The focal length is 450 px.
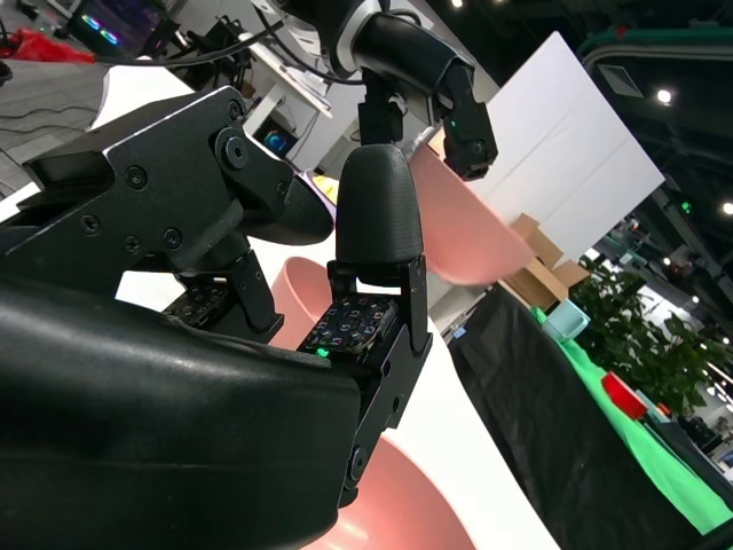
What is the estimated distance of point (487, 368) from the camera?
103.7cm

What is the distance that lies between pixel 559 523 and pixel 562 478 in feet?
0.24

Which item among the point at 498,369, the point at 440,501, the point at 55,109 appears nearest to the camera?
the point at 440,501

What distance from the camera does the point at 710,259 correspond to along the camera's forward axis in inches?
177.63

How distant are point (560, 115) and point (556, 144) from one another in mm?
132

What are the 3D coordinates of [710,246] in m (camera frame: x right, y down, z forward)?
(3.476, -0.322, 4.553)

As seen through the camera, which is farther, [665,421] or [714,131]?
[714,131]

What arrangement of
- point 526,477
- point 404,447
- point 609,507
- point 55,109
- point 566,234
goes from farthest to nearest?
point 566,234
point 55,109
point 526,477
point 609,507
point 404,447

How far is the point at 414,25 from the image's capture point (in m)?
0.30

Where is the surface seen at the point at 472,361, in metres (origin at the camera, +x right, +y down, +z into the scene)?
(0.243, 0.197, 1.073)

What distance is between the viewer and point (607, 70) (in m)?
3.88

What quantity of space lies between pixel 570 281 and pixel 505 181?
564mm

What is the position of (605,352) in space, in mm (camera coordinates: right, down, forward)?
(1760, 552, 3356)

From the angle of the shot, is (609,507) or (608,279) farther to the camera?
(608,279)

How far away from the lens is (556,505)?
2.632 ft

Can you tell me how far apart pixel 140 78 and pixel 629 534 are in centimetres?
100.9

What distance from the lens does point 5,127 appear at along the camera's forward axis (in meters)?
1.56

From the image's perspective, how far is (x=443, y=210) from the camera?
321mm

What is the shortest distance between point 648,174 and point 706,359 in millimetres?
1642

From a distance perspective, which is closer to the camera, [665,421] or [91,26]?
[665,421]

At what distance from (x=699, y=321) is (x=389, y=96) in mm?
5407

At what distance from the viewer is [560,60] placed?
194.7cm

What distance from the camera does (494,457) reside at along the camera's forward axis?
52.8 cm
